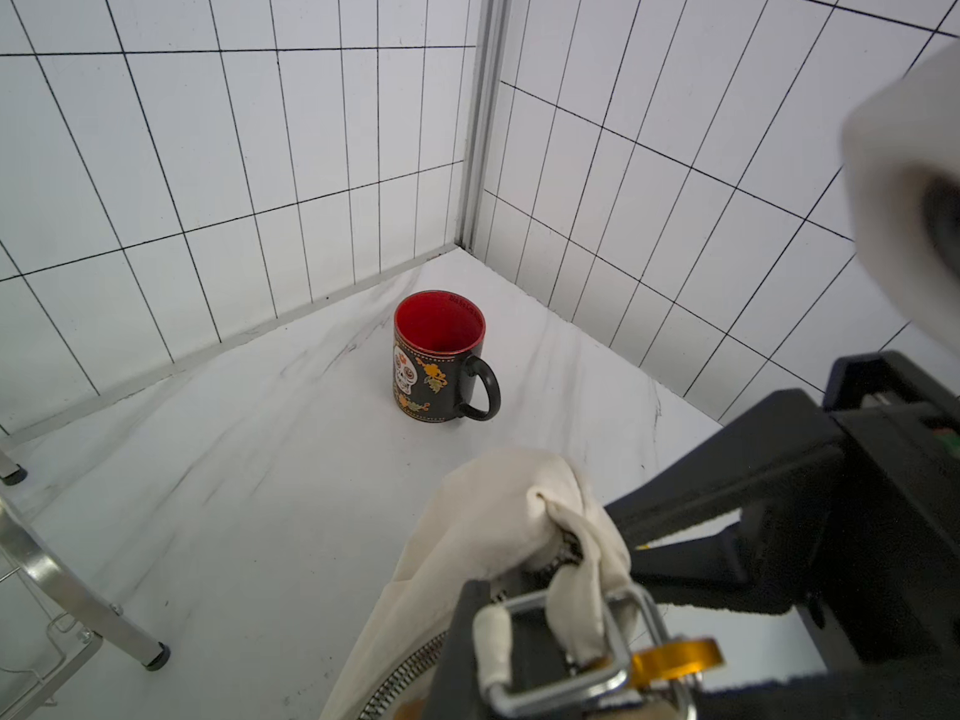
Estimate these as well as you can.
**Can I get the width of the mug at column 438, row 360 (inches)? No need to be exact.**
4 inches.

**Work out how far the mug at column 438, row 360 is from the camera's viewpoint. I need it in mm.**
430 millimeters.

